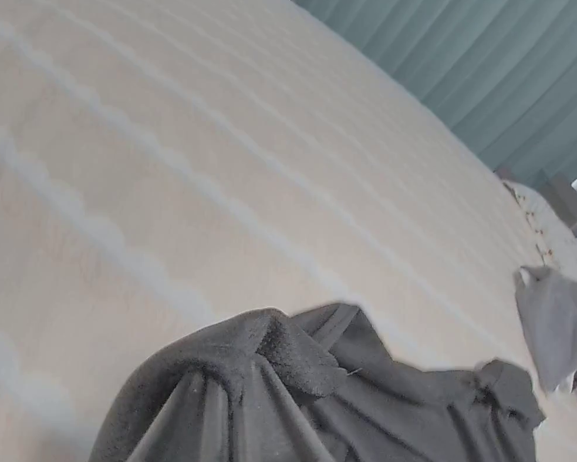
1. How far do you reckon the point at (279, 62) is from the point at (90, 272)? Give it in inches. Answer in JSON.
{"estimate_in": 16.4}
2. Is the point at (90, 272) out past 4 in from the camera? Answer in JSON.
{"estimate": true}
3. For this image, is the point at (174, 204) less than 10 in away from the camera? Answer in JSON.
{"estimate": true}
